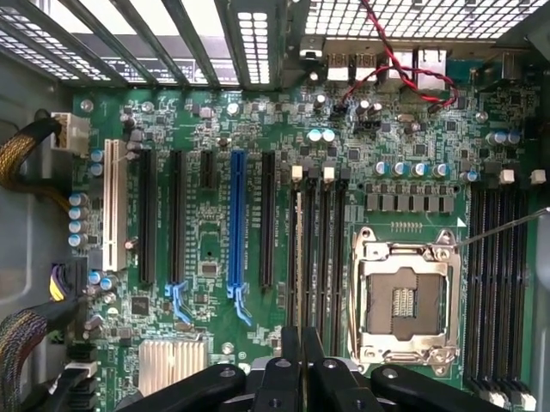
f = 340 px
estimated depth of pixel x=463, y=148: 23.3 cm
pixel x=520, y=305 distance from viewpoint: 23.0 cm
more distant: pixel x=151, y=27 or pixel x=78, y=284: pixel x=78, y=284
